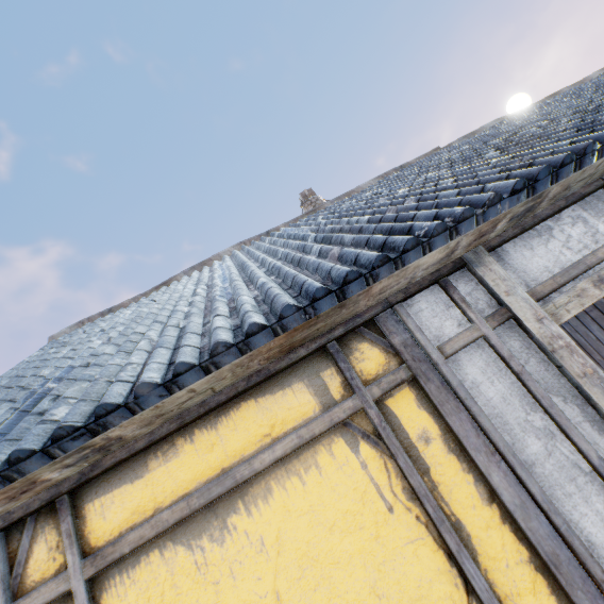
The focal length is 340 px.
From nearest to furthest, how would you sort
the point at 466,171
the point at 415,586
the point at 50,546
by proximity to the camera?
the point at 415,586
the point at 50,546
the point at 466,171

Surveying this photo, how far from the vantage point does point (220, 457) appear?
6.73 ft

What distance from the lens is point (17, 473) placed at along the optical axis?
1.57 meters

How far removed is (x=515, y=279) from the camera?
7.67 ft

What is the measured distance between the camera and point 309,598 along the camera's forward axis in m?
1.75

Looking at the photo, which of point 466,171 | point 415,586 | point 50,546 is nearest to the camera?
point 415,586

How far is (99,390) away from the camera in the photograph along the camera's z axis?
1.89 metres

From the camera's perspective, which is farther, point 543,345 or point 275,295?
point 543,345

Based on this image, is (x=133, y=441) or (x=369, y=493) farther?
(x=133, y=441)

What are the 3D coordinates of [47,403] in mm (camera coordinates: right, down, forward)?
(-1495, 595, 2077)

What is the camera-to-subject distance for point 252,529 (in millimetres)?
1893

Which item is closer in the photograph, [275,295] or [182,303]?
[275,295]

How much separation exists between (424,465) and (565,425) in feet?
2.74

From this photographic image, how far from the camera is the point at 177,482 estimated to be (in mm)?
2022

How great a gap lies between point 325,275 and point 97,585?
2.04m

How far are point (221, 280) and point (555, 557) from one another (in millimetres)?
3306

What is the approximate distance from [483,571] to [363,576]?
1.98ft

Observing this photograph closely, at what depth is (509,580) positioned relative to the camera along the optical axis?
170 centimetres

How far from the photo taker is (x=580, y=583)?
64.5 inches

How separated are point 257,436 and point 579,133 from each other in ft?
9.80

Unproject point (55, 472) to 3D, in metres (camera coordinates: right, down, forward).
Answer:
(-1.23, 0.85, 1.77)

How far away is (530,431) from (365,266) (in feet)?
4.47

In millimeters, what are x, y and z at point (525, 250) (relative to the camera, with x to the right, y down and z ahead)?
(1640, -378, 2421)
